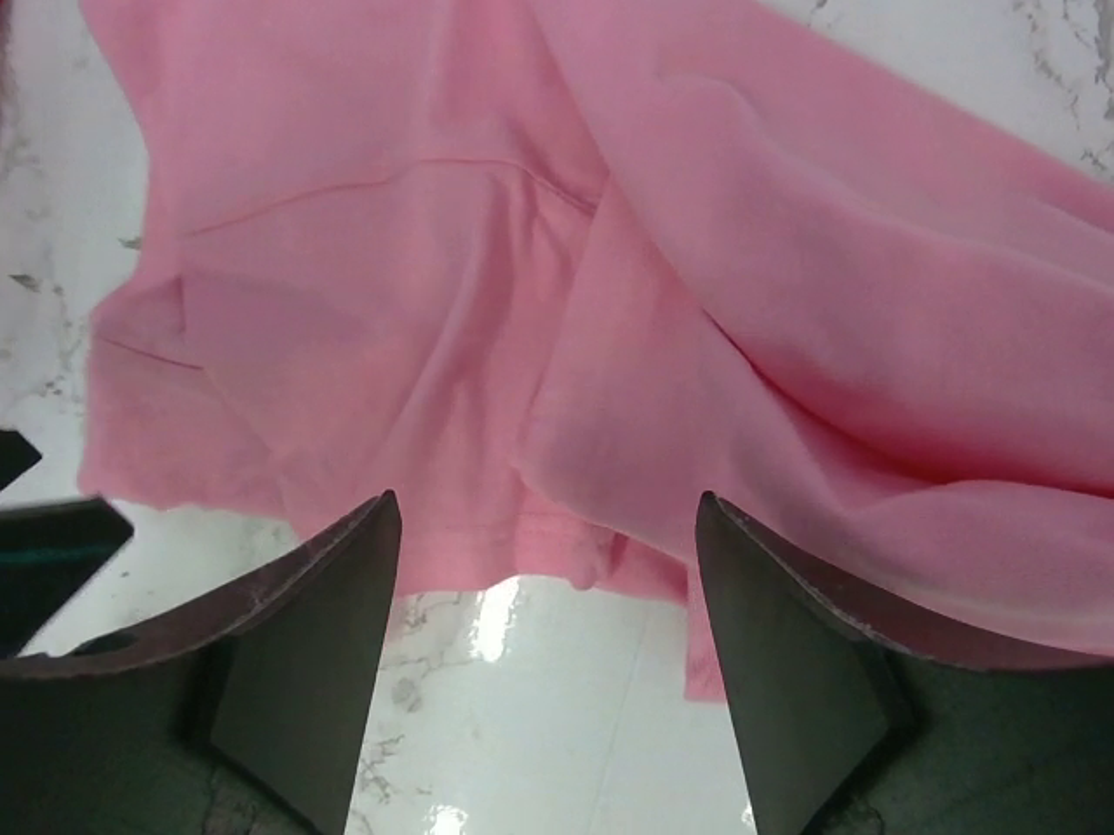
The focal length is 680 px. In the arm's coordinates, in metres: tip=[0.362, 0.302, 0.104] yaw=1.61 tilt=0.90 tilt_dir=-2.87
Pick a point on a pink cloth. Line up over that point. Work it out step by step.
Pink cloth: at (547, 268)
Going straight down, the gripper lands at: (594, 490)
Gap right in the picture ~ -0.020 m
Gap up in the picture ~ 0.071 m
Picture right, in the arm's axes = (cos(yaw), sin(yaw)) = (cos(1.61), sin(1.61)) = (-0.039, 0.999)
Picture up, in the arm's axes = (-sin(yaw), cos(yaw)) = (-0.999, -0.039)
Move = gap right * picture right + gap up * picture up = -0.020 * (-0.039, 0.999) + 0.071 * (-0.999, -0.039) = (-0.070, -0.023) m
Goal = tip + move = (0.362, 0.302) + (-0.070, -0.023) = (0.292, 0.279) m
Length of the move = sqrt((-0.070)**2 + (-0.023)**2) = 0.074 m
Lined up before moving (within 0.02 m)? 0.074 >= 0.02, so no
